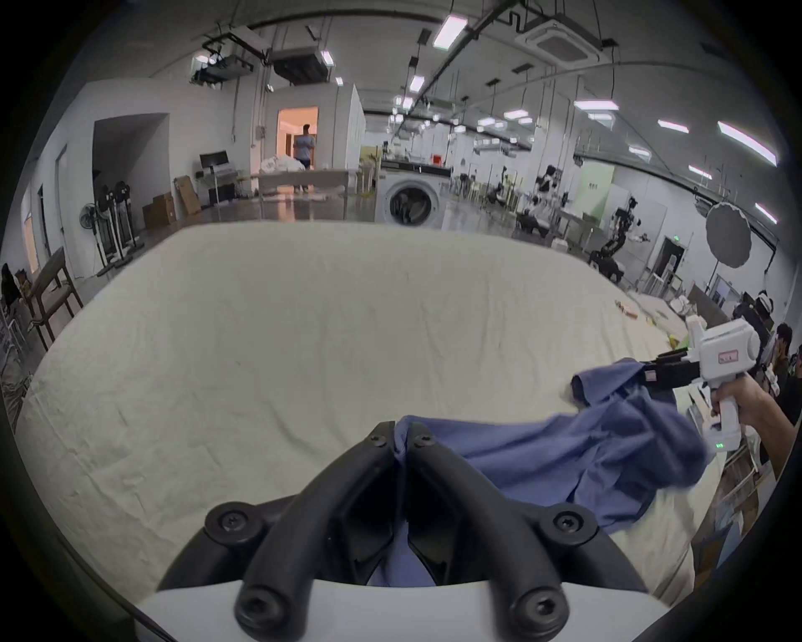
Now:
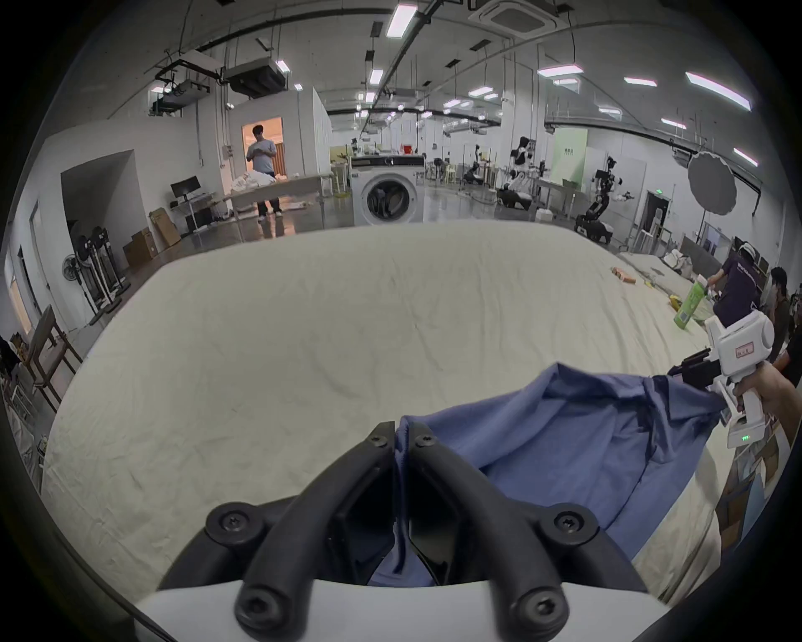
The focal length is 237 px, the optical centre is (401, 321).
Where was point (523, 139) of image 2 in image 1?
[550, 168]
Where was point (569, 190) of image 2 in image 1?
[587, 224]
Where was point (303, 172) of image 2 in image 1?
[331, 165]
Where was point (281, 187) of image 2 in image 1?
[308, 175]
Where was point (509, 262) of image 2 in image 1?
[518, 278]
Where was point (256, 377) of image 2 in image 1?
[263, 338]
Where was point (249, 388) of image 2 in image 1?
[254, 347]
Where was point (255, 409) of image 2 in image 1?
[257, 366]
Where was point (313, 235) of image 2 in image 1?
[334, 224]
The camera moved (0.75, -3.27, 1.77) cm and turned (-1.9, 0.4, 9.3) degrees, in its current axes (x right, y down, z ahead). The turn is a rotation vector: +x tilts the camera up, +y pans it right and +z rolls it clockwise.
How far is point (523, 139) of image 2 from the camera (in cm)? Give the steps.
Match in image 1: (550, 168)
Lens distortion: too large to triangulate
Depth: about 339.8 cm
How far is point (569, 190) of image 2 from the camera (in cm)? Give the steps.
Match in image 1: (587, 224)
Lens distortion: too large to triangulate
Depth: about 357.9 cm
